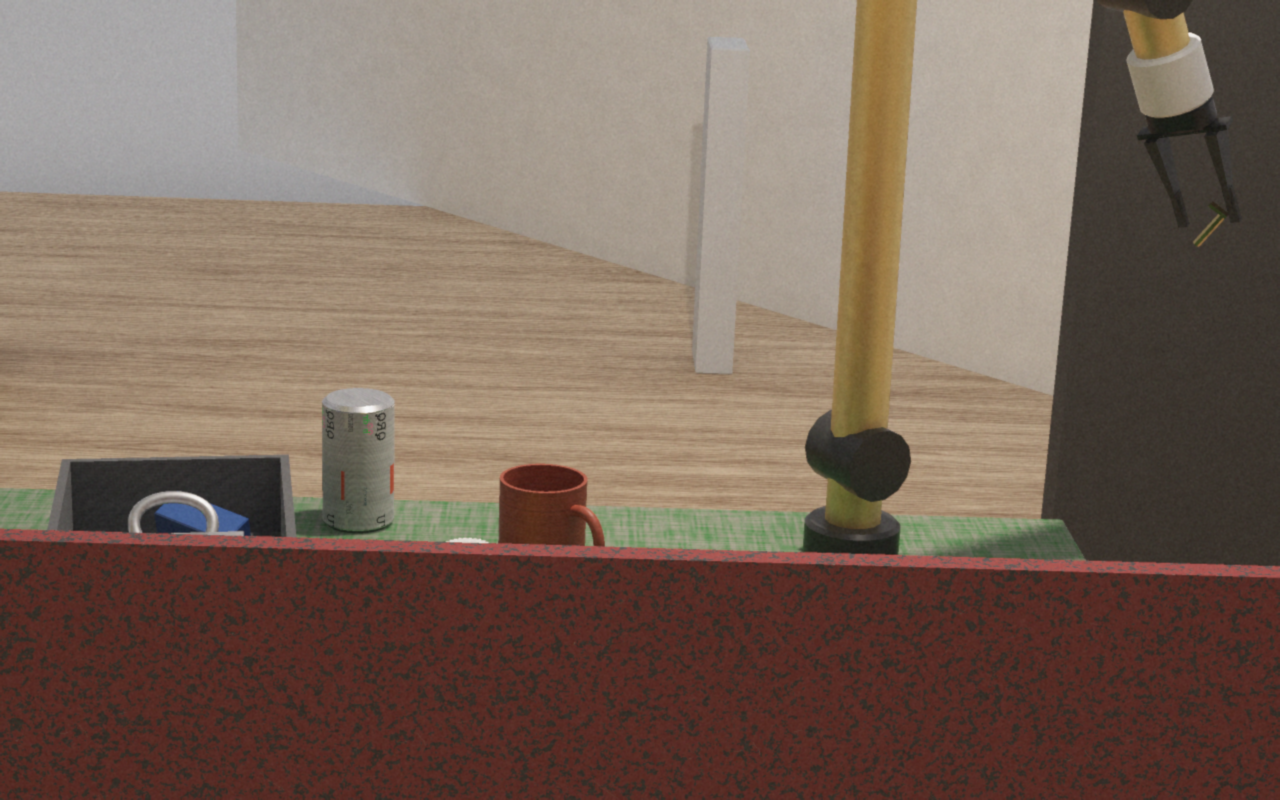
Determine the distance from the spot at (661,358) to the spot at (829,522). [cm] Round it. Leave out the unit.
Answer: 303
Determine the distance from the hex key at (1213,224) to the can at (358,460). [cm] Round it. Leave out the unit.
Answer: 85
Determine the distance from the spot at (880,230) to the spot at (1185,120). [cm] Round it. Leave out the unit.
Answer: 36
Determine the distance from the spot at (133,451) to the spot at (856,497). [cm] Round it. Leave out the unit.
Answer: 257
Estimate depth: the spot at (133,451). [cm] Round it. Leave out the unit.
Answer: 425
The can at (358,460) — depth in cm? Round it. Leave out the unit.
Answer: 199
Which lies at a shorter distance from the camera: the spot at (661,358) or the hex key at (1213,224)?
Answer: hex key at (1213,224)
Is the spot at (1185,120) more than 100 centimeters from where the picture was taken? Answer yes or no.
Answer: yes
